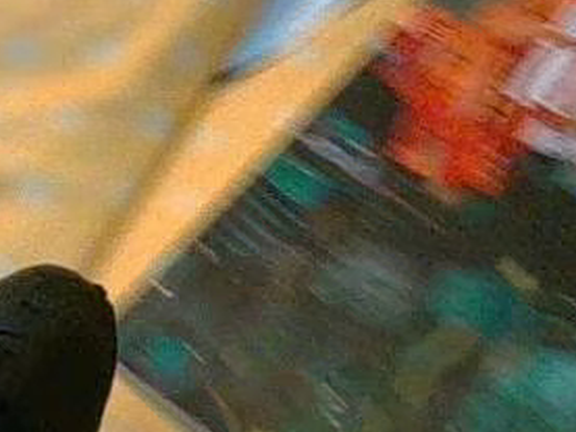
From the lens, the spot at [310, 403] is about 19.8 cm away.
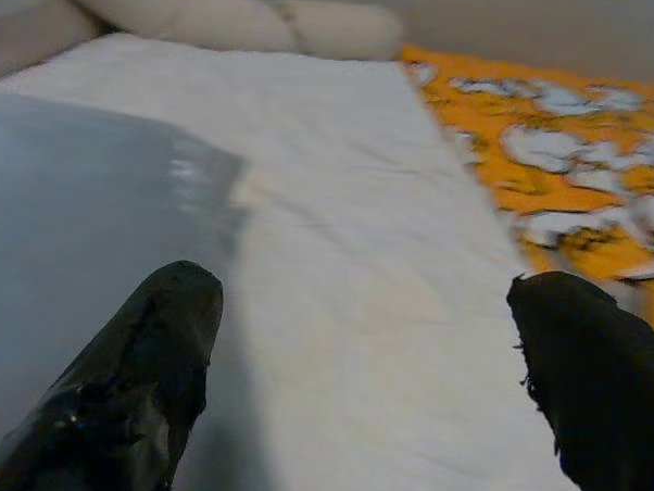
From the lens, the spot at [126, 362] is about 6.5 cm away.
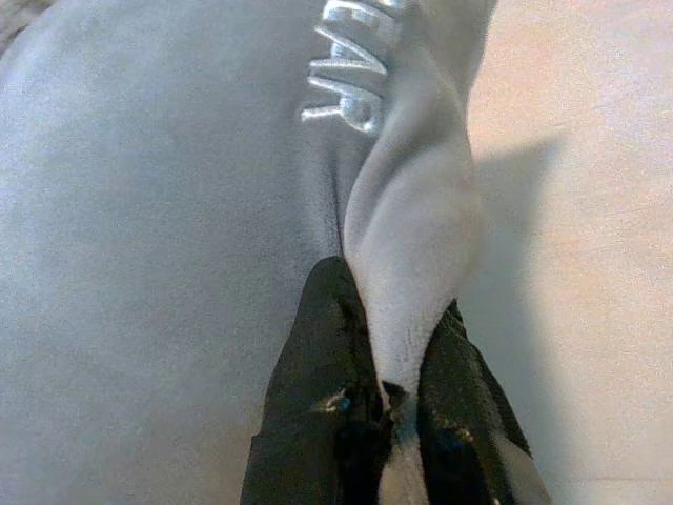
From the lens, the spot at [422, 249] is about 7.8 cm away.
